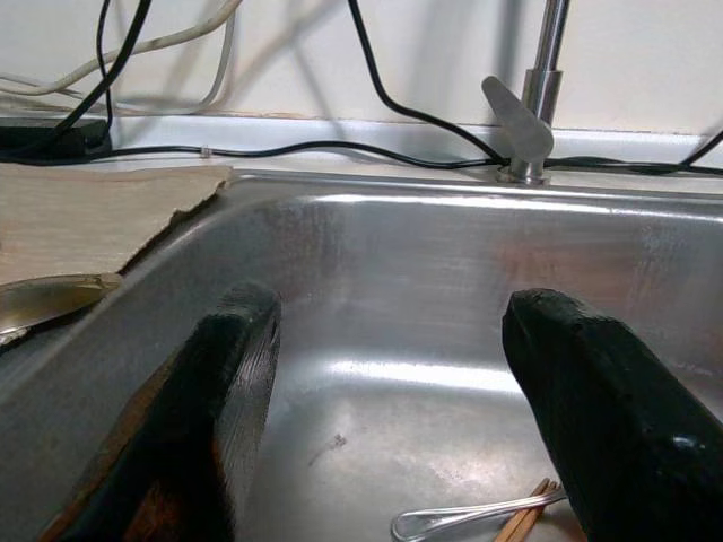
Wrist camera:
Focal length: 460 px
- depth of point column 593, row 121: 42.6 centimeters
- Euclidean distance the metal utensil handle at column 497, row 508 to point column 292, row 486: 14.3 centimeters
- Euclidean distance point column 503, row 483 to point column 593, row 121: 33.4 centimeters
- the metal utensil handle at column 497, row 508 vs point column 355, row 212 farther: Point column 355, row 212
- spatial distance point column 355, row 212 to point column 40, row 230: 21.0 centimeters
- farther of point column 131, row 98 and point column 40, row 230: Point column 131, row 98
